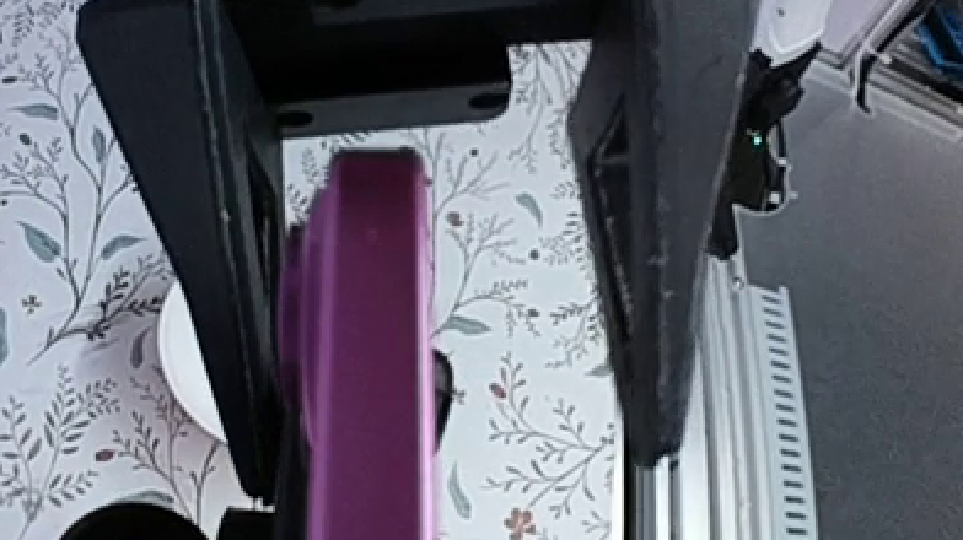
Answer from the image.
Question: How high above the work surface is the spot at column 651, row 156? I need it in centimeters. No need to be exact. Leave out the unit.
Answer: 33

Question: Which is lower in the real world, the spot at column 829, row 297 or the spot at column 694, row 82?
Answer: spot at column 829, row 297

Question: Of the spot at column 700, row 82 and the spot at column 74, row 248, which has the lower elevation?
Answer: spot at column 74, row 248

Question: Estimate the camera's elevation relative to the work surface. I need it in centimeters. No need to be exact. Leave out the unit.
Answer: 41

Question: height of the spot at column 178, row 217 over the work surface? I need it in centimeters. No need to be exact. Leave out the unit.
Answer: 31

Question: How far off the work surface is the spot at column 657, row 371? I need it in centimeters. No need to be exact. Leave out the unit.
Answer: 32

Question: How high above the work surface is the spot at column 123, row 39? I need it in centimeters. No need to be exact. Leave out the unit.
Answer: 33

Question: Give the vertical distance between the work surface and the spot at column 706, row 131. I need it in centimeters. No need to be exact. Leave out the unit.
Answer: 34

